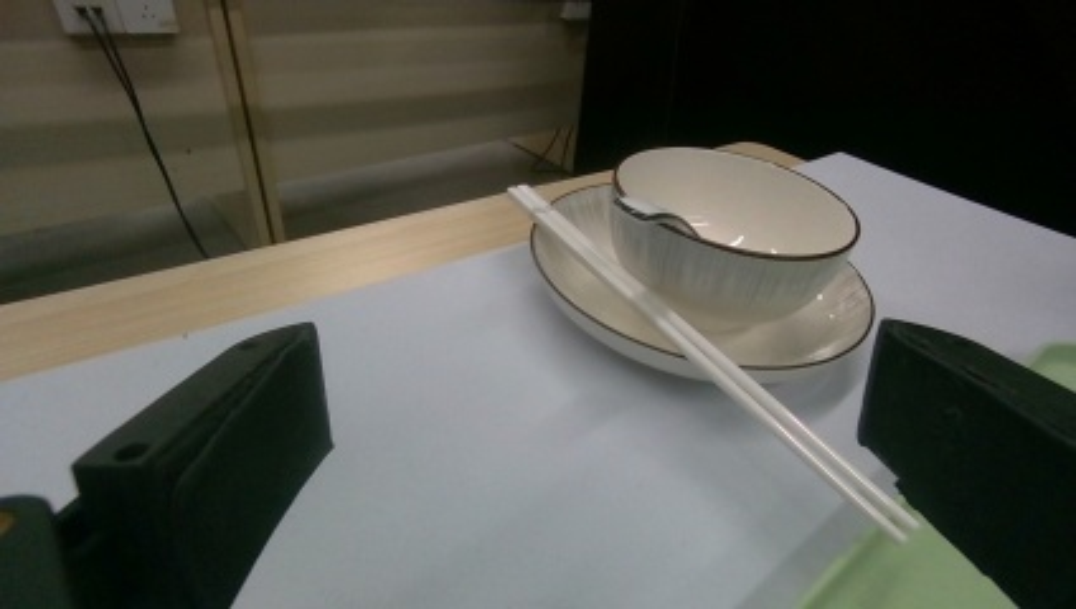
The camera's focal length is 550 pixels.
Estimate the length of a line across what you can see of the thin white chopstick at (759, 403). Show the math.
True span ~ 24.3 cm
Opposite edges: (509, 188), (905, 529)
Span in pixels = sqrt((905 - 509)**2 + (529 - 188)**2) = 523 px
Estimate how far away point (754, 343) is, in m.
0.278
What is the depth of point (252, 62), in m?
1.202
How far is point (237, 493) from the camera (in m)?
0.066
